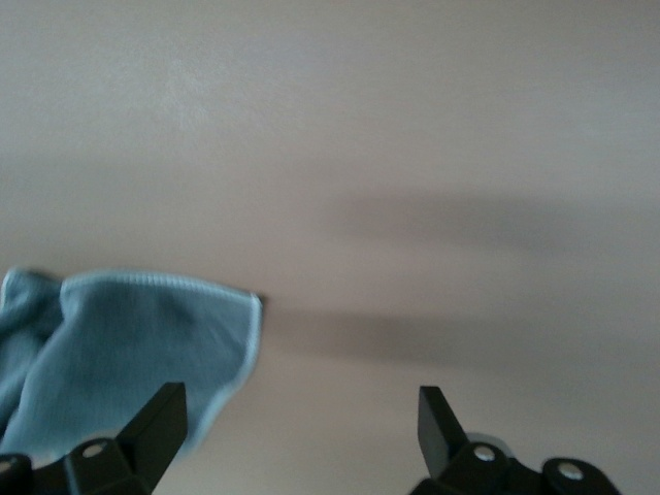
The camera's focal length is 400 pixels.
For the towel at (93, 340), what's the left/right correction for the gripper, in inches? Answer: Left: 5.5 inches.
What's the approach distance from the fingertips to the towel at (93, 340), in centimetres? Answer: 8.8 centimetres.
